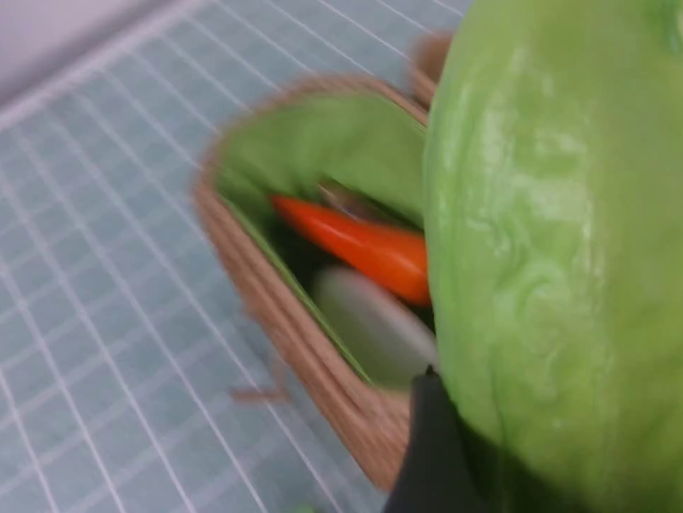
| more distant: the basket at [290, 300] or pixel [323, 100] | Pixel [323, 100] |
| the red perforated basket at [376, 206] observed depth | Not in this picture |
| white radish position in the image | [371, 325] |
